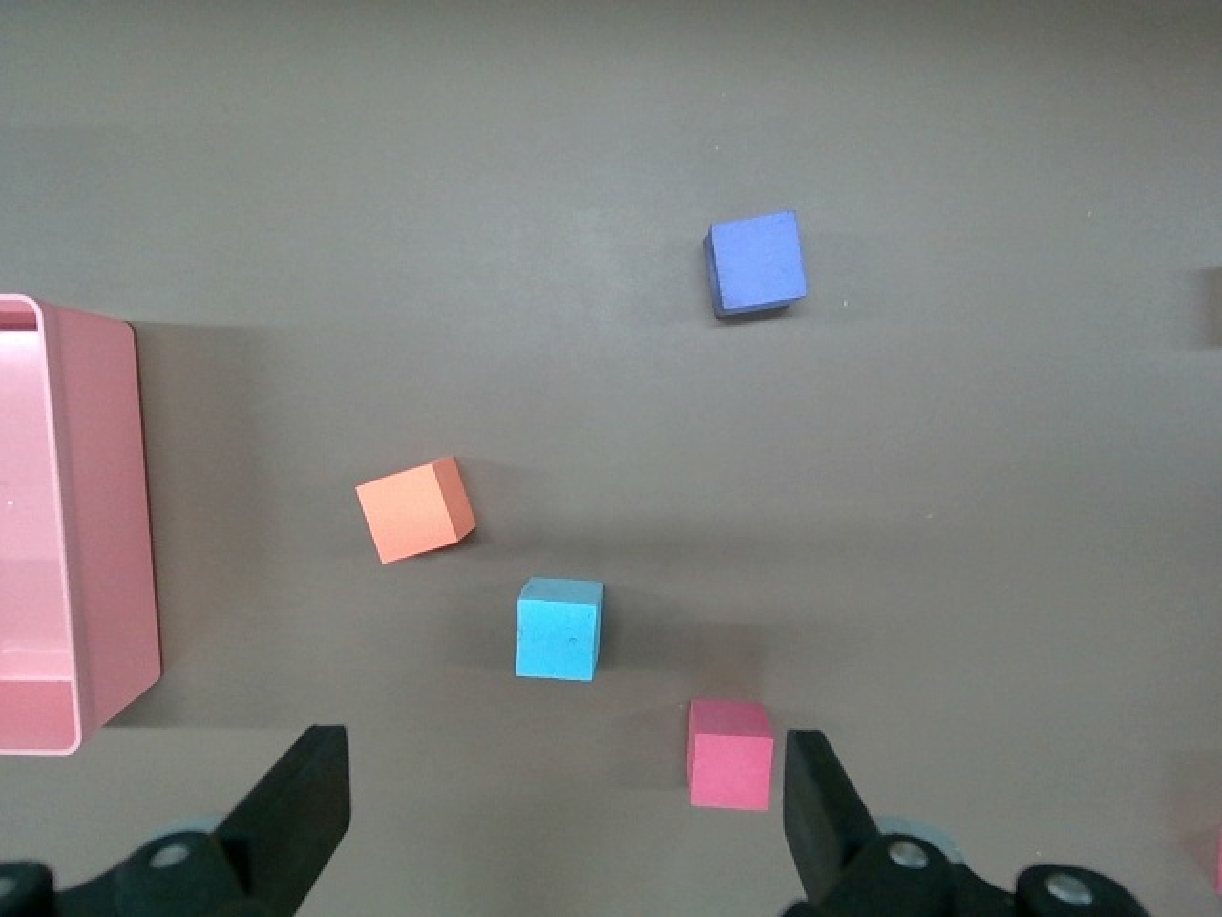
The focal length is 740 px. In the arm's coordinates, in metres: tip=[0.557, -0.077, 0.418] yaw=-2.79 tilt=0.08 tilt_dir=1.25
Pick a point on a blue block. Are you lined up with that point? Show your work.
Blue block: at (558, 610)
Going straight down, the gripper lands at: (629, 465)
Gap right in the picture ≈ -0.051 m
Gap up in the picture ≈ -0.095 m
Picture right, in the arm's axes = (cos(yaw), sin(yaw)) = (cos(-2.79), sin(-2.79)) = (-0.939, -0.344)
Picture up, in the arm's axes = (-sin(yaw), cos(yaw)) = (0.344, -0.939)
Move = gap right · picture right + gap up · picture up = -0.051 · (-0.939, -0.344) + (-0.095) · (0.344, -0.939) = (0.015, 0.107) m
New position = tip + move = (0.557, -0.077) + (0.015, 0.107) = (0.572, 0.030) m
Length of the move = √(0.015² + 0.107²) = 0.108 m
Lined up (within 0.02 m)? 0.108 ≥ 0.02, so no
